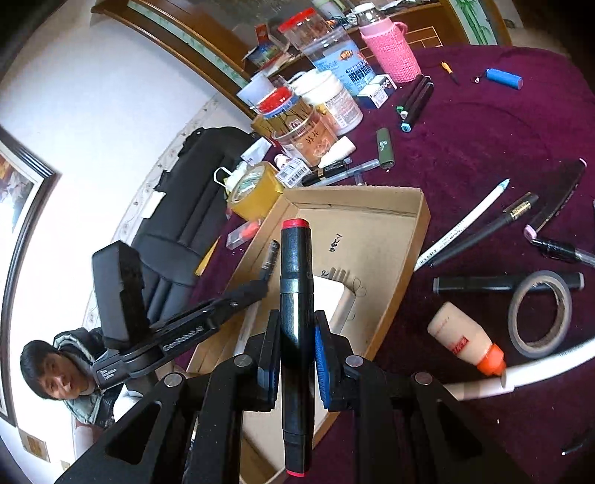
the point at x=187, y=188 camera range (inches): 45.2
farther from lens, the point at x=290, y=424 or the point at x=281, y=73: point at x=281, y=73
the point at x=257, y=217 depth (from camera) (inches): 15.0
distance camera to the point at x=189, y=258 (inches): 43.5
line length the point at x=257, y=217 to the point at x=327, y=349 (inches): 12.6
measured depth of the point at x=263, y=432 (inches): 7.3
